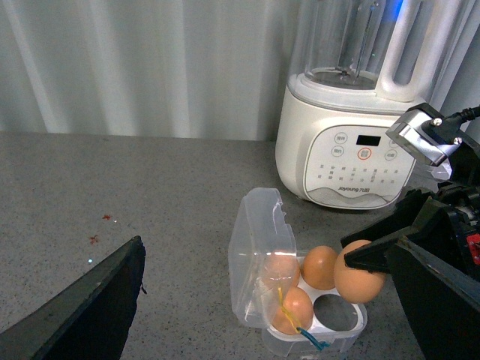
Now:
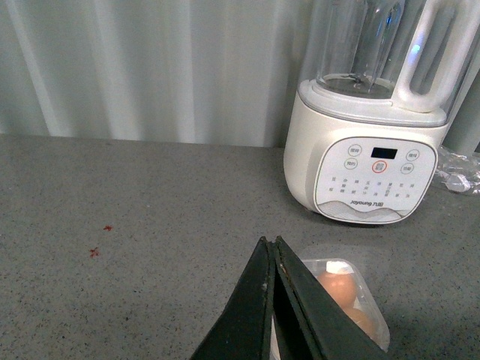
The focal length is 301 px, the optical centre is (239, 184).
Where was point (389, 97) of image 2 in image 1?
[373, 88]
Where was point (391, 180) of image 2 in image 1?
[376, 166]
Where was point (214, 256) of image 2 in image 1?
[209, 241]
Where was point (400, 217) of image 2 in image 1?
[386, 203]
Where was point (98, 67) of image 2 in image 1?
[94, 65]
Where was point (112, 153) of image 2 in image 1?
[109, 148]
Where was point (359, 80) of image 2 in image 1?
[345, 73]
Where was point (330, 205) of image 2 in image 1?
[319, 192]
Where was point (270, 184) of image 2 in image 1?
[263, 176]
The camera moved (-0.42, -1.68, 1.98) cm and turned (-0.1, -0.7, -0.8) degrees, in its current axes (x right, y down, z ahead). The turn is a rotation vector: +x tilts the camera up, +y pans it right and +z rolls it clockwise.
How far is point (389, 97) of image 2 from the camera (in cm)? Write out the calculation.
In image 1: (373, 88)
Lens distortion: small
Corrected for the turn = (373, 88) rotated by (0.1, 0.7, 0.8) degrees = (379, 89)
Parallax in x = 379 - 389 = -10 px
Pixels from centre = 379 - 239 = 140 px
Depth = (focal length * move right - pixels from centre * move ahead) / parallax = (301 * (-0.42) - 140 * 1.98) / (-10) = (-126.42 - 277.2) / (-10) = -403.62 / (-10) = 40.4 cm
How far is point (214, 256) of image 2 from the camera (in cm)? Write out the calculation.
In image 1: (209, 241)
Lens distortion: small
Corrected for the turn = (209, 241) rotated by (0.1, 0.7, 0.8) degrees = (212, 240)
Parallax in y = 240 - 256 = -16 px
Pixels from centre = 240 - 184 = 56 px
Depth = (focal length * move down - pixels from centre * move ahead) / parallax = (301 * (-1.68) - 56 * 1.98) / (-16) = (-505.68 - 110.88) / (-16) = -616.56 / (-16) = 38.5 cm
